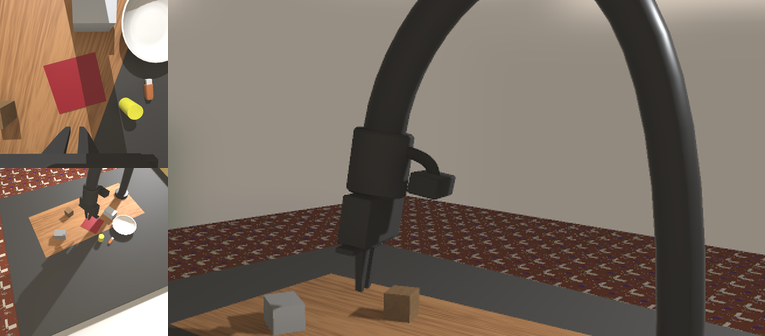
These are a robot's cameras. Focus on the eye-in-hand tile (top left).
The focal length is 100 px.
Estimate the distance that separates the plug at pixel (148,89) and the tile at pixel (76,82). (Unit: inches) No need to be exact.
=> 6 inches.
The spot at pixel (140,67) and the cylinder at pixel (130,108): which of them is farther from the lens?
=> The spot at pixel (140,67).
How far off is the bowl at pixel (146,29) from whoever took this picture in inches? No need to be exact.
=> 8 inches.
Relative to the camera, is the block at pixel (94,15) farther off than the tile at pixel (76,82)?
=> No.
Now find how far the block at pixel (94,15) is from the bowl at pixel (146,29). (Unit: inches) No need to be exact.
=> 5 inches.
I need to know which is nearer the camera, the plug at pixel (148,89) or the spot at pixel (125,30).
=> The spot at pixel (125,30).
